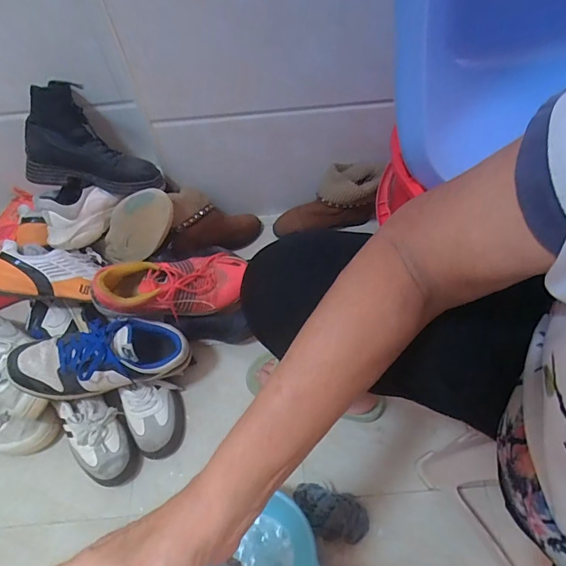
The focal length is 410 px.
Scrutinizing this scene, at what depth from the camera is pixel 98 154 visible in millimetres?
772

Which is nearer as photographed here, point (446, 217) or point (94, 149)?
point (446, 217)

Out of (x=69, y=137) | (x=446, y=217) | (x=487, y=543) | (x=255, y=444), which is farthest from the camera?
(x=69, y=137)

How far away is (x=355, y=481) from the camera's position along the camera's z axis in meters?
0.70

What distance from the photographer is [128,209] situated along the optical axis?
0.76 meters

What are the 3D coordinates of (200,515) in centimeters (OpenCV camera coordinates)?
(-4.4, 12.5, 21.9)

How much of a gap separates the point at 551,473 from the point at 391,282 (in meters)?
0.15

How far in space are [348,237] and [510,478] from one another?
250 millimetres

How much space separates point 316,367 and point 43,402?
600mm

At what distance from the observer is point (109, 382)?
2.188ft

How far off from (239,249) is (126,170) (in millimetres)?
291

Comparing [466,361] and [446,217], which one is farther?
[466,361]

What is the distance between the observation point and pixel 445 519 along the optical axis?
0.67m

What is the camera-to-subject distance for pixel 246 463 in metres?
0.23

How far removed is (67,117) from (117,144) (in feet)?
0.52

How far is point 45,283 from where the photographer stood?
74.9 cm

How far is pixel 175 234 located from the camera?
821mm

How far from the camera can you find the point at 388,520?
0.68 meters

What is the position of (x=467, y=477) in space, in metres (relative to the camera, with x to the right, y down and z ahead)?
(0.260, 0.275, 0.575)

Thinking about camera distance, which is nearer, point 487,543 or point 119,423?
point 487,543

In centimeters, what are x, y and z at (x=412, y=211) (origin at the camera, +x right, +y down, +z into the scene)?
(9.5, -5.3, 29.8)

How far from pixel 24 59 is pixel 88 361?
0.58 meters

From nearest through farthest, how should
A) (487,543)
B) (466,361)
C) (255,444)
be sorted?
1. (255,444)
2. (466,361)
3. (487,543)
